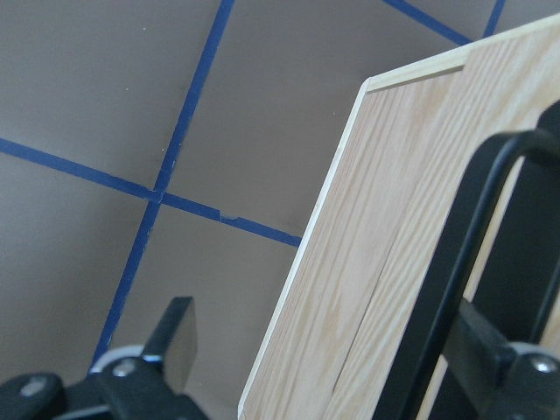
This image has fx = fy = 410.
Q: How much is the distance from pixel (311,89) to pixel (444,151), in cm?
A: 16.5 cm
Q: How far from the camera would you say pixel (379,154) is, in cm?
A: 29.3 cm
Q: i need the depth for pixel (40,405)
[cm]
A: 8.7 cm
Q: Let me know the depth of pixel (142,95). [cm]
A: 32.2 cm
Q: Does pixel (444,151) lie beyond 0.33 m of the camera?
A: no
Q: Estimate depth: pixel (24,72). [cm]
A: 29.8 cm
